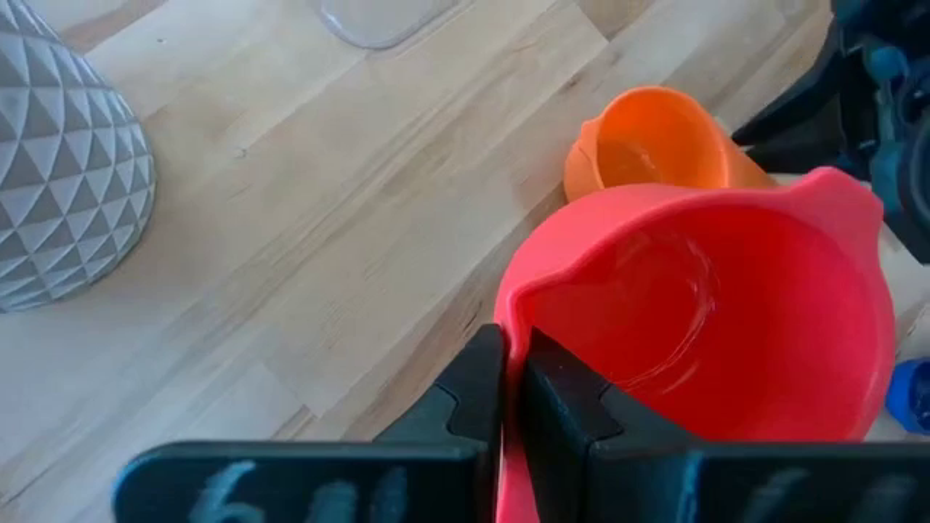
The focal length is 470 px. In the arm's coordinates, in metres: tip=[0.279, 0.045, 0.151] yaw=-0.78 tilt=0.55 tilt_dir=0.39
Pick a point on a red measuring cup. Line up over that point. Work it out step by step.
Red measuring cup: at (698, 334)
Going straight down, the gripper lands at: (419, 343)
Offset right in the image: about 0.063 m
Offset up in the image: about 0.003 m
Image right, in the arm's axes = (cos(yaw), sin(yaw)) = (cos(-0.78), sin(-0.78)) = (0.711, -0.703)
Image up, in the arm's axes = (-sin(yaw), cos(yaw)) = (0.703, 0.711)
Move = offset right * image right + offset up * image up = 0.063 * (0.711, -0.703) + 0.003 * (0.703, 0.711) = (0.047, -0.042) m
Target = tip + move = (0.279, 0.045) + (0.047, -0.042) = (0.326, 0.003) m
Distance to move = sqrt(0.047^2 + (-0.042)^2) = 0.063 m
Already lined up (within 0.02 m)? 0.063 >= 0.02, so no
